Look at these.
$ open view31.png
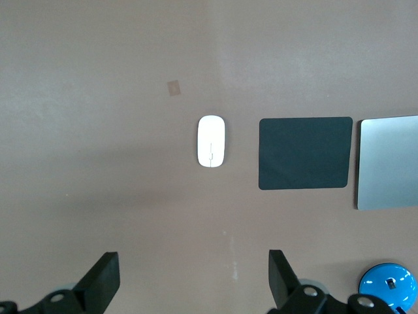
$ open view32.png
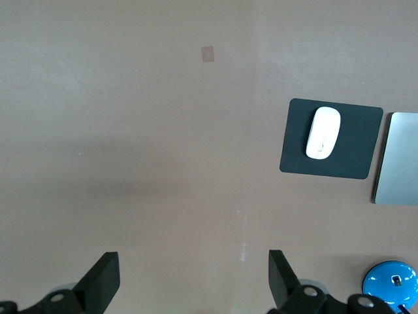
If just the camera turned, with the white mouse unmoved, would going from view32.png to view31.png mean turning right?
Yes.

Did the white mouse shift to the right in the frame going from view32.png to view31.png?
No.

